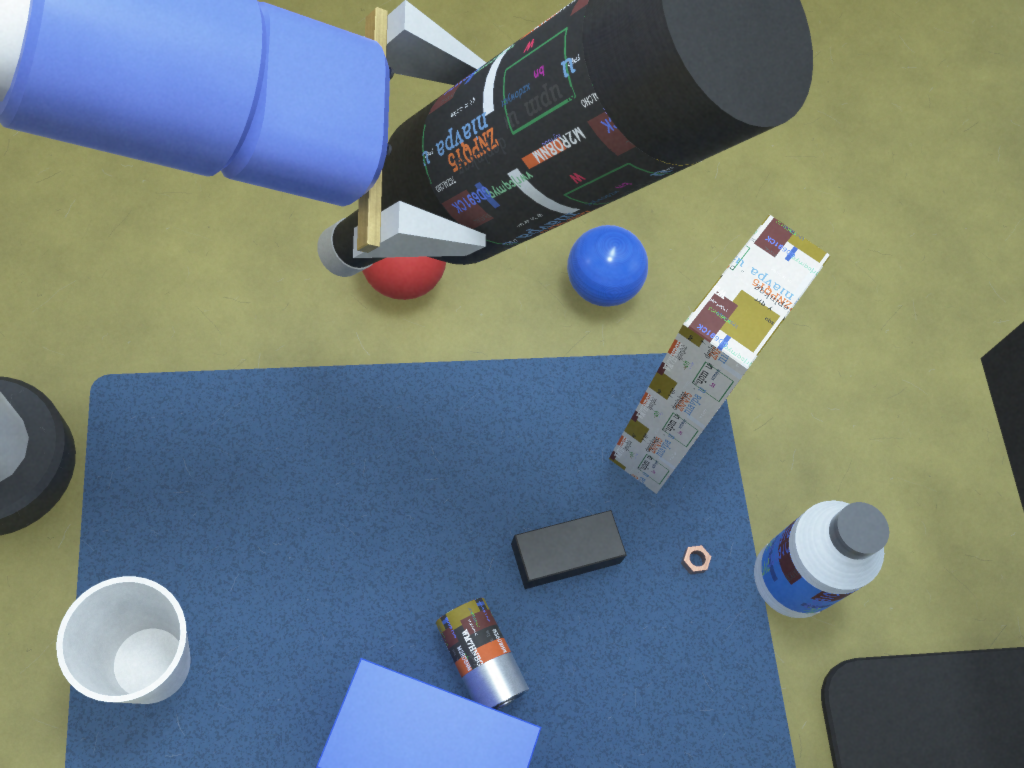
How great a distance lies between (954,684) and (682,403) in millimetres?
267

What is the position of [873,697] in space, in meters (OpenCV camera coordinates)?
(0.225, 0.195, 0.676)

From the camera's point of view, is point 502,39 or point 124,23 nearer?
point 124,23

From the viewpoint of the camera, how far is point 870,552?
1.982ft

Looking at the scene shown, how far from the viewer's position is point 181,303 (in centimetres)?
74.5

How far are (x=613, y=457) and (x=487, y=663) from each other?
16.7 cm

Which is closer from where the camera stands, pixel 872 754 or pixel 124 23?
pixel 124 23

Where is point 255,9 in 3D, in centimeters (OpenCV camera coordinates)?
(-9.4, -13.8, 39.9)

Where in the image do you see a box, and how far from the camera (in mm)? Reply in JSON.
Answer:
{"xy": [568, 549], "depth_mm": 679}

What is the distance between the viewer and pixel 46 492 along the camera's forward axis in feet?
2.15

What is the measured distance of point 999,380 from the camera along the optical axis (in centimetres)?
61.8

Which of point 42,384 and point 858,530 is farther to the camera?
point 42,384

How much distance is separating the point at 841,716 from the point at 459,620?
0.24 metres

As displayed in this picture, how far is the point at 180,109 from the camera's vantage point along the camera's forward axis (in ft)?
1.26

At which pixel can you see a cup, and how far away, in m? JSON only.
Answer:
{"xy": [125, 642], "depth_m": 0.644}

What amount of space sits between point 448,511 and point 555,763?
6.62 inches

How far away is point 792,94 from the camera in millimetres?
385

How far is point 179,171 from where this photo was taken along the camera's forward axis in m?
0.79

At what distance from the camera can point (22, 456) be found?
650mm
